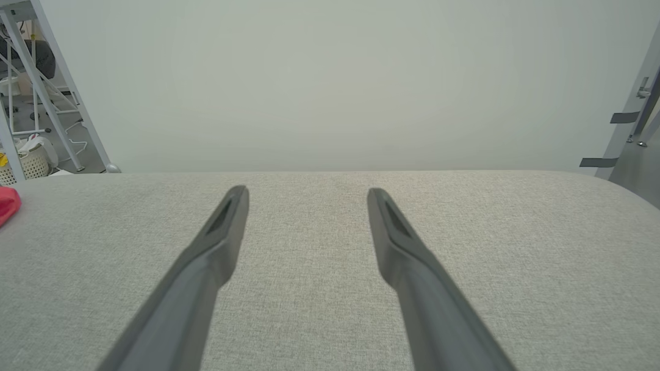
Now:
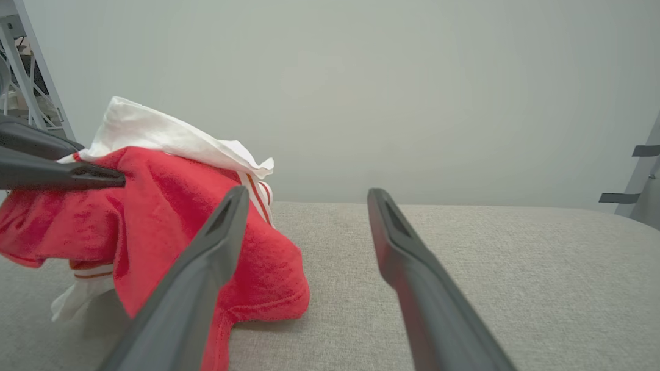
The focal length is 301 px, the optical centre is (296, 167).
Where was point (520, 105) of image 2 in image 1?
[506, 78]
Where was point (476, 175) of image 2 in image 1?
[466, 144]
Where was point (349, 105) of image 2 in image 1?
[348, 82]
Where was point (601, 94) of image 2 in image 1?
[581, 65]
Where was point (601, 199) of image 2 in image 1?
[581, 164]
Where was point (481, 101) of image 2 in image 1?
[470, 75]
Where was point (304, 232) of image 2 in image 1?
[310, 195]
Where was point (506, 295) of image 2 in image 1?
[480, 239]
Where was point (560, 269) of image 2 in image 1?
[528, 218]
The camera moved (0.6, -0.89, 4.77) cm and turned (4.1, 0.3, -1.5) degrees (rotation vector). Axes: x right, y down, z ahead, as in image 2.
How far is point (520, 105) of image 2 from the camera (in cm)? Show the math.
Match in image 1: (506, 78)
Lens distortion: small
Without the rotation = (506, 78) rotated by (-4.1, -0.3, 1.5) degrees = (502, 107)
Disparity in x = 502 - 520 = -18 px
Pixels from centre = 502 - 296 = 206 px
Depth = (focal length · move right - pixels from centre · move ahead) / disparity = (301 · 0.6 - 206 · 4.77) / (-18) = (180.6 - 982.62) / (-18) = -802.02 / (-18) = 44.6 cm
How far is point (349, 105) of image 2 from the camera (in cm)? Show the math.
Match in image 1: (348, 82)
Lens distortion: small
Without the rotation = (348, 82) rotated by (-4.1, -0.3, 1.5) degrees = (347, 106)
Disparity in x = 347 - 349 = -2 px, too small to triangulate
Depth ≈ 50.4 cm
